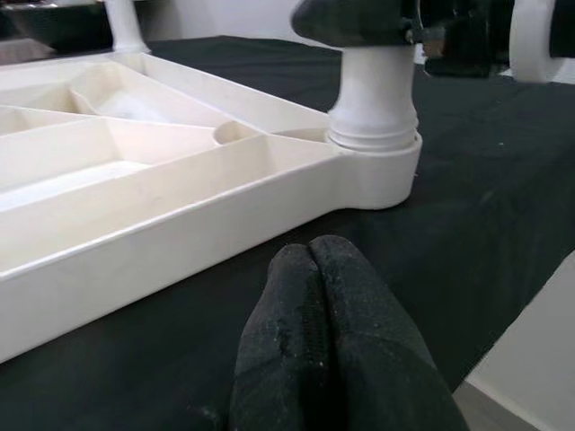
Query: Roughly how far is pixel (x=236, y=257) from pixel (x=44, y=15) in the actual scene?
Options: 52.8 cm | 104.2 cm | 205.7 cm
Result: 104.2 cm
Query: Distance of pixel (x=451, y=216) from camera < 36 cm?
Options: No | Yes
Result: Yes
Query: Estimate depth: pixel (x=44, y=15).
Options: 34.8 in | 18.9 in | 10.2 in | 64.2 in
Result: 34.8 in
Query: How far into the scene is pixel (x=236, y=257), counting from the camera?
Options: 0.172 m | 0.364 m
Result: 0.172 m
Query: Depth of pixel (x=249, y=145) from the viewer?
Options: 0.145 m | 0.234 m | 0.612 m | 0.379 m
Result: 0.234 m
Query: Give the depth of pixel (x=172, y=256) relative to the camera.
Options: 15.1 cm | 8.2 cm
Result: 15.1 cm
